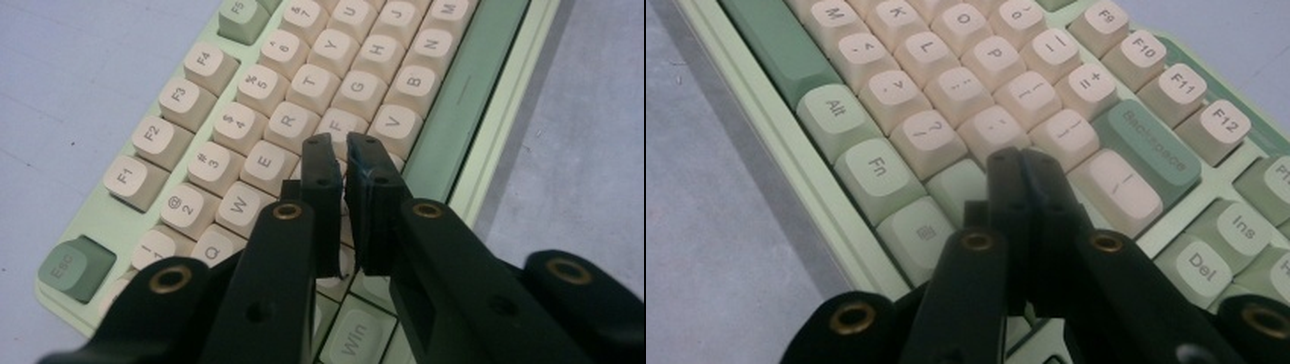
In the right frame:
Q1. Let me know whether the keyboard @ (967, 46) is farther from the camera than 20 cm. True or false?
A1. false

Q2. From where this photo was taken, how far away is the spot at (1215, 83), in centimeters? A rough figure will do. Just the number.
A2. 14

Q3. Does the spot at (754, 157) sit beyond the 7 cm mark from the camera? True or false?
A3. true

